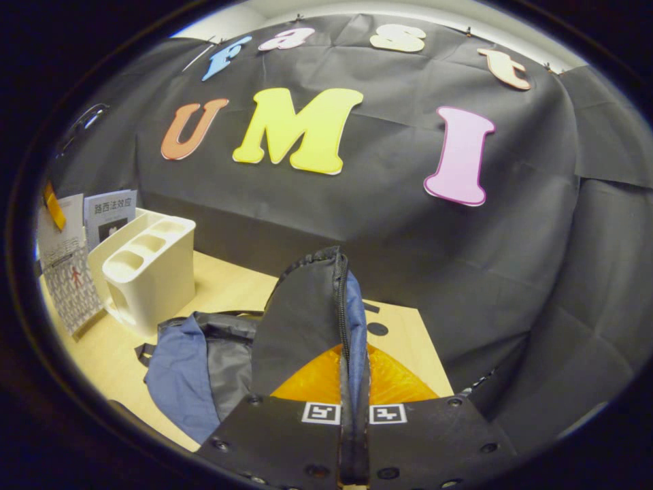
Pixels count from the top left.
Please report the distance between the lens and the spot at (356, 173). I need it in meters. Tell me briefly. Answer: From the lens, the spot at (356, 173) is about 0.536 m away.
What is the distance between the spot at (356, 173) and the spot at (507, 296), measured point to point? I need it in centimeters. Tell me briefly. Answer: Straight-line distance, the spot at (356, 173) to the spot at (507, 296): 57.3 cm.
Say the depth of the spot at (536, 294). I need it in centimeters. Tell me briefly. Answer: The spot at (536, 294) appears at a camera distance of 41.5 cm.
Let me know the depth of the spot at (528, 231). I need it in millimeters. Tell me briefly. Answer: Seen from the camera, the spot at (528, 231) lies at a depth of 419 mm.
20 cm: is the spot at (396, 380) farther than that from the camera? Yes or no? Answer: No
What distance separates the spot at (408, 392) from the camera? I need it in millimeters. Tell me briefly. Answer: In this image, the depth of the spot at (408, 392) is roughly 72 mm.
